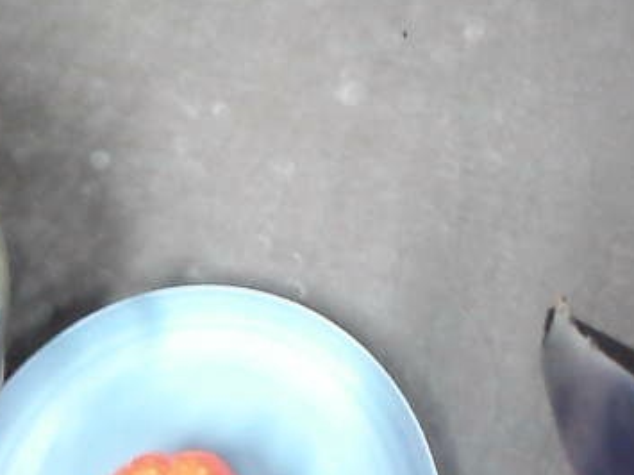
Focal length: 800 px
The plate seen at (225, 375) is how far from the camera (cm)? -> Around 37.1 cm.
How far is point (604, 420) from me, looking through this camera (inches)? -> Around 4.5 in.
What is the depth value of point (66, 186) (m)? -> Around 0.422 m.
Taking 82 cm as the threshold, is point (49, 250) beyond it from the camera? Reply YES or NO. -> NO.
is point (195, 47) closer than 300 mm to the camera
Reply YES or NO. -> NO.
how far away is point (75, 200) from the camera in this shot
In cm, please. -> Around 41.8 cm.
